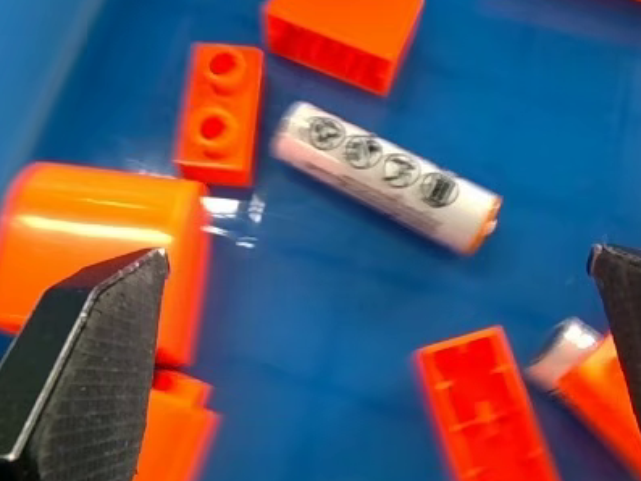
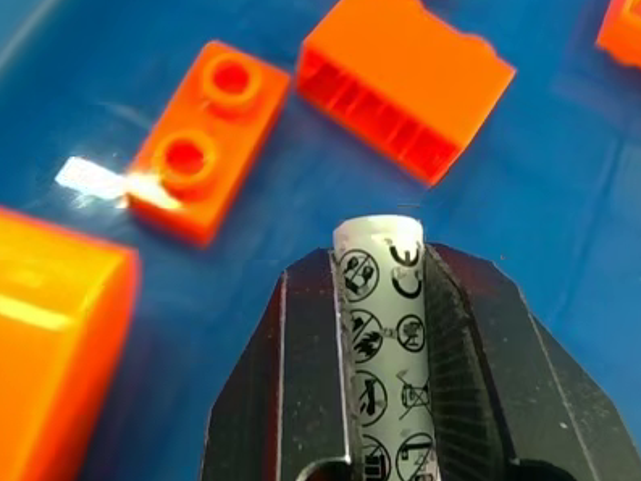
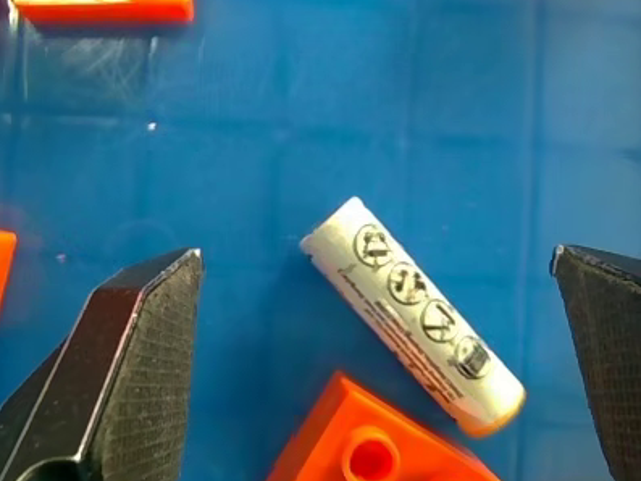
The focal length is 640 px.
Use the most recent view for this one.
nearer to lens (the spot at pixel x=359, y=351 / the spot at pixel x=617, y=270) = spot at pixel x=617, y=270
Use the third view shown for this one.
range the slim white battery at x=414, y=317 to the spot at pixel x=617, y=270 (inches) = 1.6
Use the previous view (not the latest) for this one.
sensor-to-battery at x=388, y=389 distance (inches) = 3.4
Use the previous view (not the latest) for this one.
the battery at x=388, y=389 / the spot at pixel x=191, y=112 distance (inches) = 2.3
